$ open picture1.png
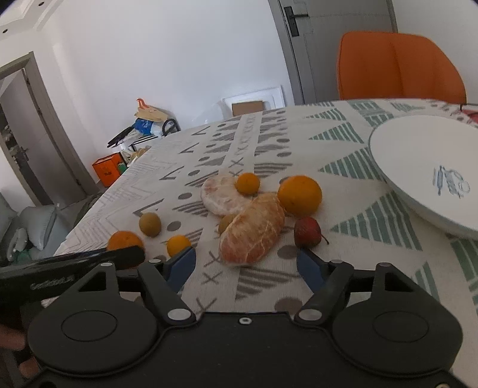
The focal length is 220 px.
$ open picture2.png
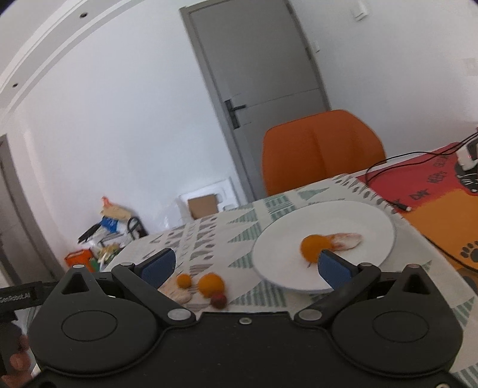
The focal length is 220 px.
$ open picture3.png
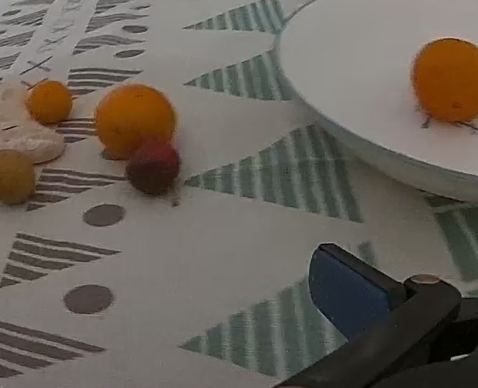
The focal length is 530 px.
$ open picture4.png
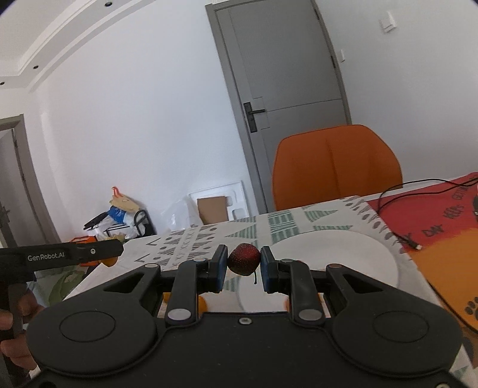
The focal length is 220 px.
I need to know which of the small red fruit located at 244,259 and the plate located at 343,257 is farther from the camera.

The plate

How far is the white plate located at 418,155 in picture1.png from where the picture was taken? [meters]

0.192 m

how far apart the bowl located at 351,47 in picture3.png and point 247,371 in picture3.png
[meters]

0.192 m

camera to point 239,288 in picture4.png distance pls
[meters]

0.263 m

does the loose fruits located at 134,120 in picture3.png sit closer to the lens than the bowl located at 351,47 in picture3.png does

Yep

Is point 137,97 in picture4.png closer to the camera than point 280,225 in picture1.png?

Nope

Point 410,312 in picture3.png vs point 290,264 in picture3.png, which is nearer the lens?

Point 410,312 in picture3.png

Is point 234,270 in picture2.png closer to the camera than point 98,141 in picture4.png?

Yep

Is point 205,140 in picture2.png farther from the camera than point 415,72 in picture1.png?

Yep

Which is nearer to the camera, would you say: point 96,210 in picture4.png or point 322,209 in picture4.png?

Point 322,209 in picture4.png

